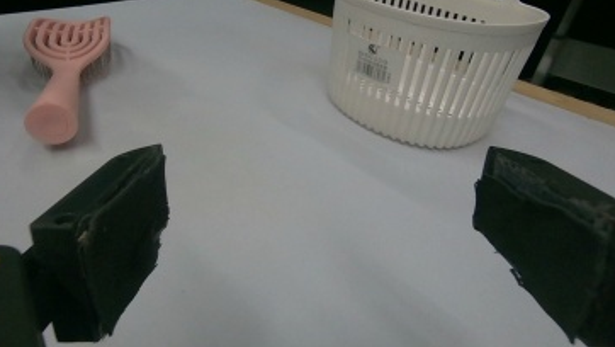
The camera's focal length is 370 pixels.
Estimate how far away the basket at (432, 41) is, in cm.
26.2
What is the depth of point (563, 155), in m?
0.296
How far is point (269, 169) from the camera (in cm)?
25.9
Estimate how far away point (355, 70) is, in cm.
29.0
